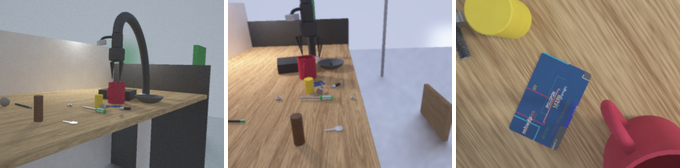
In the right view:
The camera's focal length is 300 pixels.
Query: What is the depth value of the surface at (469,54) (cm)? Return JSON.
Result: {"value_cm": 28.9}
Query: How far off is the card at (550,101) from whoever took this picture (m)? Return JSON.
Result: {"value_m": 0.300}
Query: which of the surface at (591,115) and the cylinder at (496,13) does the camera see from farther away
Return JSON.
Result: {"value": "surface at (591,115)"}
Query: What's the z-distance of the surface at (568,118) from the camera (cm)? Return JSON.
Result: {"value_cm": 30.0}
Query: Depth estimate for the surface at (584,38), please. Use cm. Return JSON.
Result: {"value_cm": 29.1}
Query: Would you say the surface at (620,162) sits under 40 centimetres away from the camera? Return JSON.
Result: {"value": true}
